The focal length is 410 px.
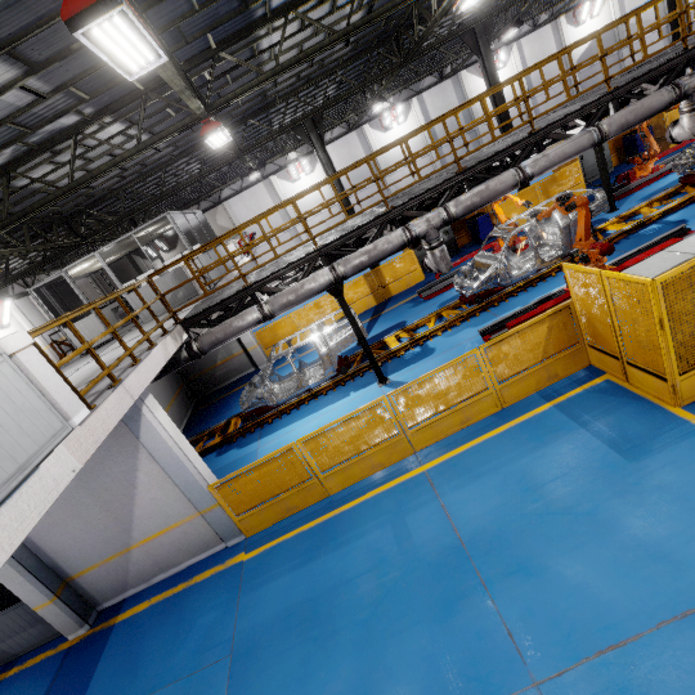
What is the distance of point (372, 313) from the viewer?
707 inches

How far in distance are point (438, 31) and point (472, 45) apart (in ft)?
13.9

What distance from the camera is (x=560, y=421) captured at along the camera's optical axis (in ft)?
24.2

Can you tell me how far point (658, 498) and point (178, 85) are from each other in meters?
10.0

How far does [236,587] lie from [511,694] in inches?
198

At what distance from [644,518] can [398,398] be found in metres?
4.15

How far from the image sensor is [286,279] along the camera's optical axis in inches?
491

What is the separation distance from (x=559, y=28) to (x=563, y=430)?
3633cm

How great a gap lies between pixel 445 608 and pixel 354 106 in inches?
1228

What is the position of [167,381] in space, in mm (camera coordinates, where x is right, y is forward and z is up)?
(-7520, 17164, -1462)

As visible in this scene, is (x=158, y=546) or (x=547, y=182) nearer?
(x=158, y=546)

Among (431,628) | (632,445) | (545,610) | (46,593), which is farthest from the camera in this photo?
(46,593)

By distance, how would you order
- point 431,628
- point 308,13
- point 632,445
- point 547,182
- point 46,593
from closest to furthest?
point 431,628
point 632,445
point 46,593
point 308,13
point 547,182

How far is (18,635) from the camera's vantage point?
27.6 feet

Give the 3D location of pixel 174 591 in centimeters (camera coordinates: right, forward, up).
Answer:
(-351, 816, -495)

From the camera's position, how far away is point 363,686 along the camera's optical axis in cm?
501

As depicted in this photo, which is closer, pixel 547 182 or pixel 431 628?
pixel 431 628

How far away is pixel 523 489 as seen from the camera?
21.3 feet

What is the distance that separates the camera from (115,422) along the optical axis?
20.2ft

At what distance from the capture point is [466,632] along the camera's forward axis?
5.02m

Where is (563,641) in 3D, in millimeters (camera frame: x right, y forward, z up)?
(2399, 4491, -3280)

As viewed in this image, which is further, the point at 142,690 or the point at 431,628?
the point at 142,690

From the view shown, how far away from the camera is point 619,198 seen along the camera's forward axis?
15.7 metres
